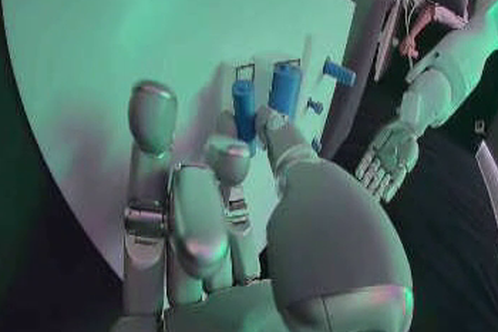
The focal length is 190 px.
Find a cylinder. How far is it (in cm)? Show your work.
Location: (285, 87)
Edge pixels: (271, 86), (300, 91)
Size in pixels = sqrt((300 - 271)^2 + (91 - 86)^2) = 29 px
Real size ≈ 2.4 cm
Distance = focal length * real size / size in pixels = 190 * 2.4 / 29 = 15.7 cm
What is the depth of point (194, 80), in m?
0.11
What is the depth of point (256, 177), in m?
0.23
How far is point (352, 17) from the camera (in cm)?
27.1
